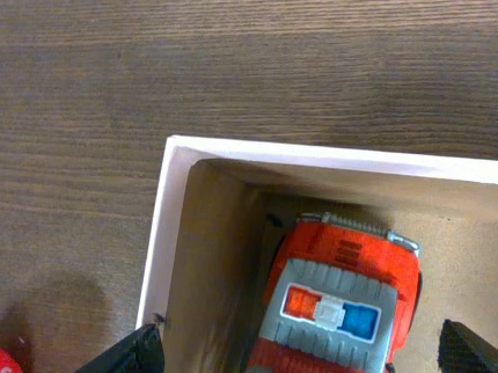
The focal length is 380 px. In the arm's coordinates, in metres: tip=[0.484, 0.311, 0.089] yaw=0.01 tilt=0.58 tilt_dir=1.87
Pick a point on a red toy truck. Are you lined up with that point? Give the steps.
Red toy truck: pixel (344, 277)
Spot straight below the gripper: (304, 327)
Gap right in the image ≈ 0.012 m
Gap up in the image ≈ 0.016 m
Image right, in the arm's axes = (cos(yaw), sin(yaw)) = (cos(0.01), sin(0.01)) = (1.000, 0.010)
Image up, in the arm's axes = (-sin(yaw), cos(yaw)) = (-0.010, 1.000)
Move = gap right × image right + gap up × image up = 0.012 × (1.000, 0.010) + 0.016 × (-0.010, 1.000) = (0.012, 0.016) m
New position = tip + move = (0.484, 0.311) + (0.012, 0.016) = (0.496, 0.327) m
Length of the move = √(0.012² + 0.016²) = 0.02000 m
Lined up (within 0.02 m)? 0.02000 ≥ 0.02, so no
